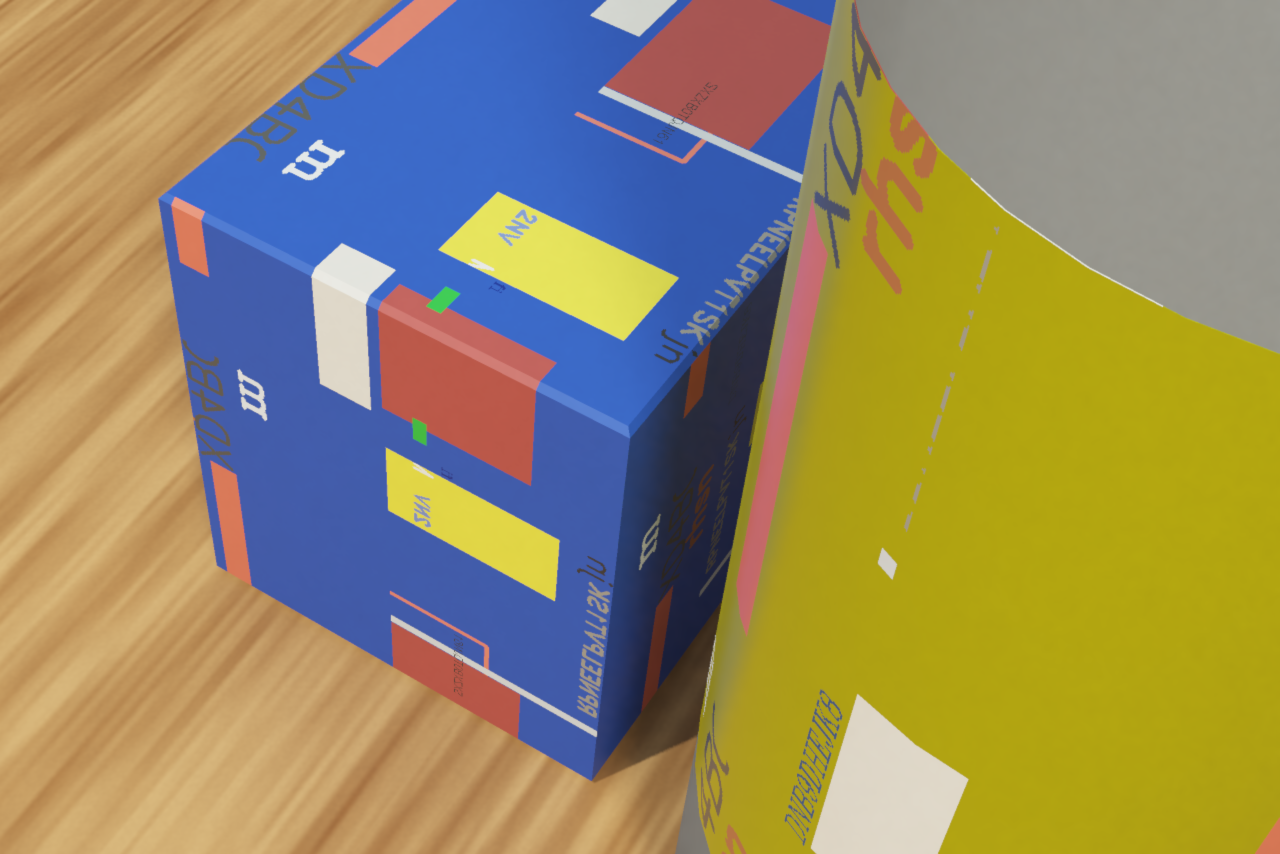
depth difference (the surface at 200,118 farther than the box at 501,338) (m): 0.13
the surface at 798,174 depth from viewpoint (m): 0.23
camera-nearest of the surface at 969,674 and the surface at 234,650: surface at 969,674
